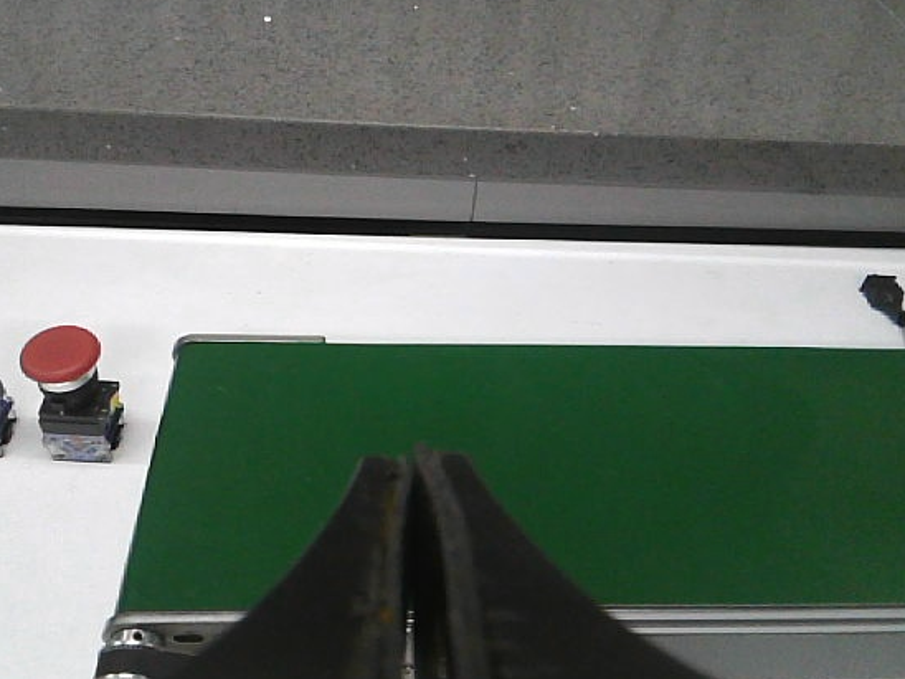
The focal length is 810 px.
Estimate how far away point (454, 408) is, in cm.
40.5
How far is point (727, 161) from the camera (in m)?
0.573
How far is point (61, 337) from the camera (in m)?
0.420
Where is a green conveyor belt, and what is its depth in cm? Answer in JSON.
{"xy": [679, 474], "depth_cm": 38.3}
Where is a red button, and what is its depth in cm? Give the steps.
Location: (60, 354)
Opposite edges: (22, 354), (99, 354)
Size in pixels = 99 - 22 = 77 px
Actual size ≈ 3.7 cm
Depth = focal length × actual size / size in pixels = 810 × 3.7 / 77 = 38.9 cm
